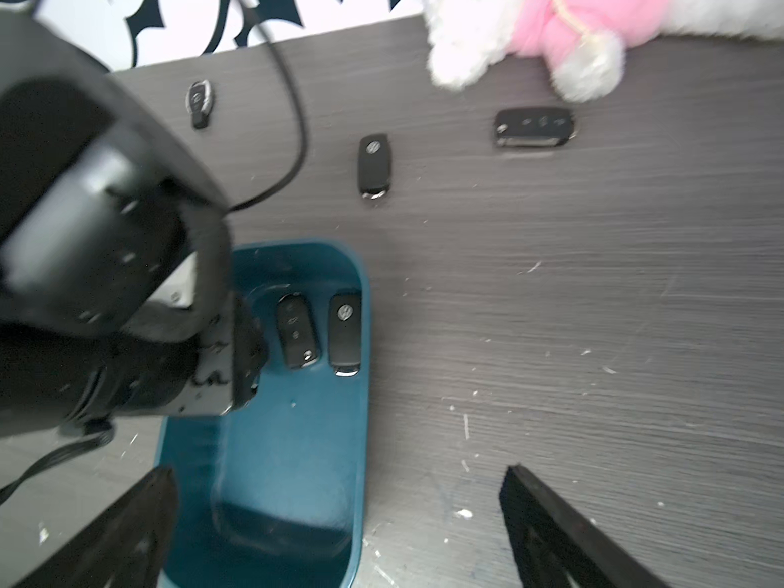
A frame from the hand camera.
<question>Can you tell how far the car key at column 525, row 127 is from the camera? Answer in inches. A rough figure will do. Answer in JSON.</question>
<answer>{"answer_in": 12}</answer>
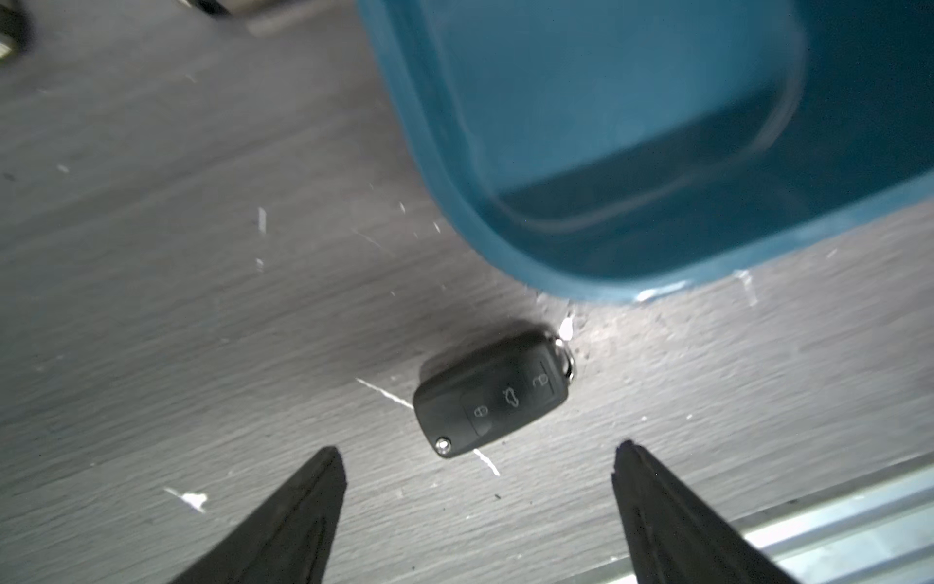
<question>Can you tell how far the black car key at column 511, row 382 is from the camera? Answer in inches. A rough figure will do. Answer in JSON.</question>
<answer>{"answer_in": 5}</answer>
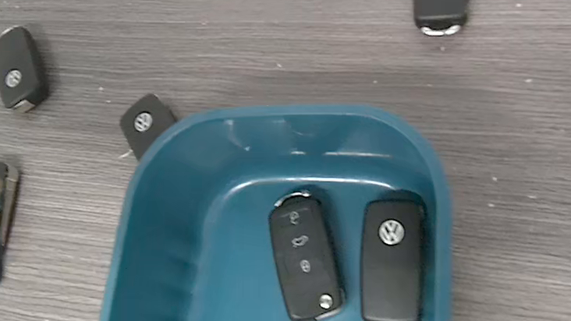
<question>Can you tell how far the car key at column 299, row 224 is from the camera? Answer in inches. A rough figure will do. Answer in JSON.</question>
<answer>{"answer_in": 12}</answer>
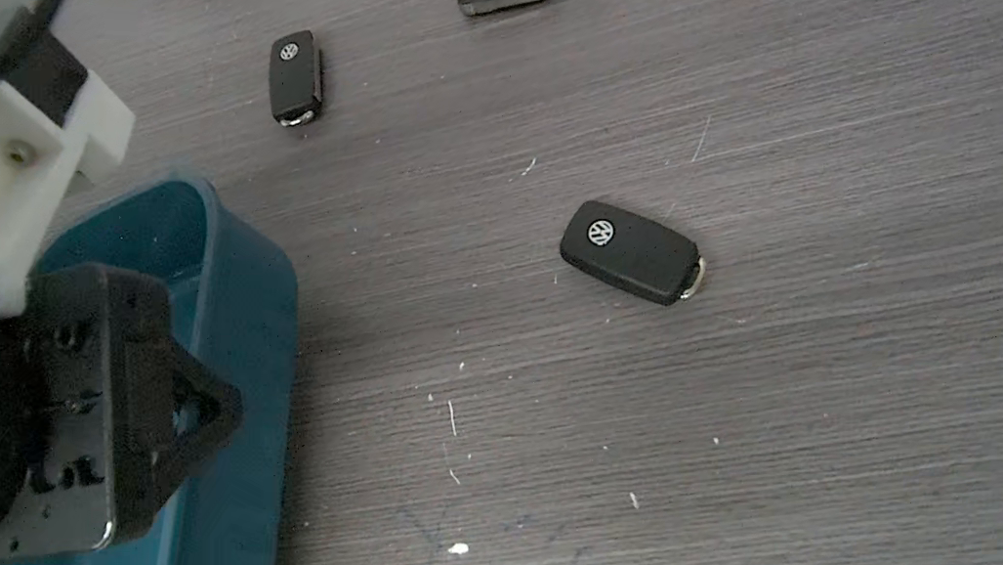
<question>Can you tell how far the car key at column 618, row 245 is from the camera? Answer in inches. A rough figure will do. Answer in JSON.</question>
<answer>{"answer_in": 12}</answer>
